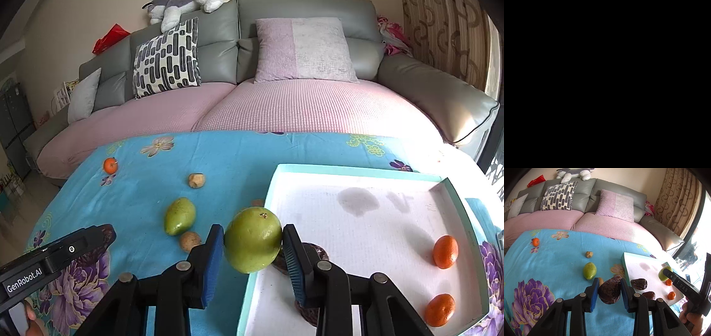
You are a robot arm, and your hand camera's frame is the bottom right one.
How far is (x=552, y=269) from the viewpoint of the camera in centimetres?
19.0

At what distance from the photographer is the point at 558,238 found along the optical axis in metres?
0.285

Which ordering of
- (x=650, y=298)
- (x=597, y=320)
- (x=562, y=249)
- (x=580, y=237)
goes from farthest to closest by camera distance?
(x=580, y=237) → (x=562, y=249) → (x=650, y=298) → (x=597, y=320)

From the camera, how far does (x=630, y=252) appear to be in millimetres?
363

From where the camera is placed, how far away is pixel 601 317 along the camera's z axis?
147 millimetres

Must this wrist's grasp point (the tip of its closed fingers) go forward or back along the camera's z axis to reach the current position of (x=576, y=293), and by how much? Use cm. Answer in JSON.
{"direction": "forward", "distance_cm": 4.1}

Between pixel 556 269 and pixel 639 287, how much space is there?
0.821 feet

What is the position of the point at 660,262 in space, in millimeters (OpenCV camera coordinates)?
(280, 18, 362)

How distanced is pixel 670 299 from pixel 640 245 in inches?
13.32

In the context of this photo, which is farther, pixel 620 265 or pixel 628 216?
pixel 628 216

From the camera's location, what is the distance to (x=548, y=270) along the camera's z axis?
182 millimetres

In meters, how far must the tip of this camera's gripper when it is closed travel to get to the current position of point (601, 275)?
0.108

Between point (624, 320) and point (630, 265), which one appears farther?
point (630, 265)

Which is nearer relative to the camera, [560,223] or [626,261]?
[626,261]

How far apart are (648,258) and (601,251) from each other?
211mm

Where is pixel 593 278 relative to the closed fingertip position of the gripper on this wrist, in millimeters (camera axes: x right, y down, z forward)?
(-43, 21, 88)

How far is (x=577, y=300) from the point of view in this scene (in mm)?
65

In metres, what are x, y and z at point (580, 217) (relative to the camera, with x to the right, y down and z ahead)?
(-0.275, -0.407, 0.673)

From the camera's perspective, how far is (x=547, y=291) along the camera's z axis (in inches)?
5.57

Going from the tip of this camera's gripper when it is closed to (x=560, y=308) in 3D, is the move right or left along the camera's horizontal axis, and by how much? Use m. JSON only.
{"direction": "left", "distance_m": 0.043}

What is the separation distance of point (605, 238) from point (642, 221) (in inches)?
30.91

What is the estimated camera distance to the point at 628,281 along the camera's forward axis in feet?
0.701

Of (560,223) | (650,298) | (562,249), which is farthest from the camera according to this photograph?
(560,223)

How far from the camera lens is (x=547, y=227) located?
0.347 metres

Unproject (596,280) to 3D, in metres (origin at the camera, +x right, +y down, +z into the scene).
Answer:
(-0.018, 0.031, 0.110)

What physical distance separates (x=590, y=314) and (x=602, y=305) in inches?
1.54

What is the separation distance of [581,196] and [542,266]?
2.968 ft
